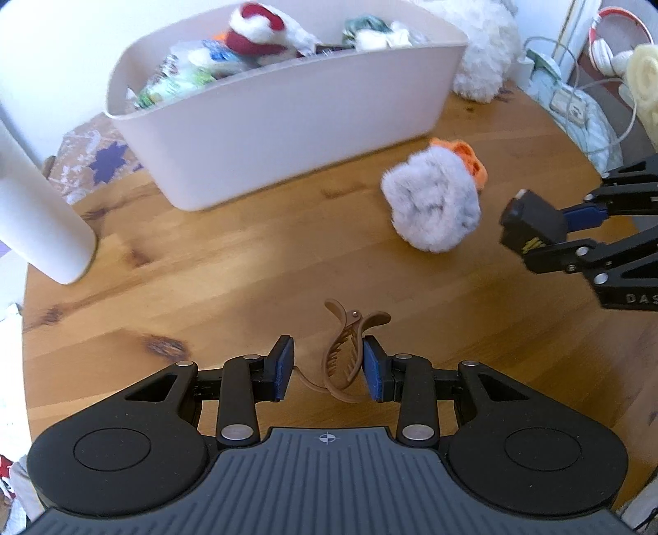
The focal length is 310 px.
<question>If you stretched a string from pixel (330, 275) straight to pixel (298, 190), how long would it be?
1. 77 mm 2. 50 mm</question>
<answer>1</answer>
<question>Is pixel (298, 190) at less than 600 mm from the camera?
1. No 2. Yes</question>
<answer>2</answer>
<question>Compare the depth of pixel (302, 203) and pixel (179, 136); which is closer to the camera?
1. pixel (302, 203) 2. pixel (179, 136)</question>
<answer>2</answer>
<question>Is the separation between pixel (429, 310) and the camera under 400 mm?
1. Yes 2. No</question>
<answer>1</answer>
